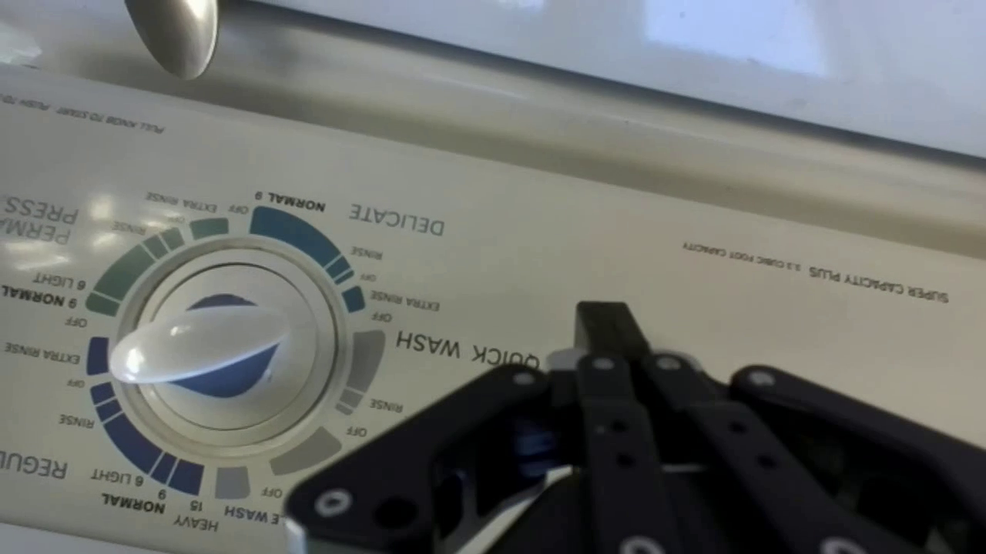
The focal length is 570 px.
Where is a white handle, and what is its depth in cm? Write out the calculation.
Location: (192, 347)
Opposite edges: (109, 368), (283, 316)
Apparent span = sqrt((283 - 109)^2 + (368 - 316)^2) = 182 px
Real span ≈ 4.7 cm
Distance = focal length * real span / apparent span = 570 * 4.7 / 182 = 14.7 cm
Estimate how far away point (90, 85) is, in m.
0.198
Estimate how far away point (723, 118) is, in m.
0.214
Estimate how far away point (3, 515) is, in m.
0.173
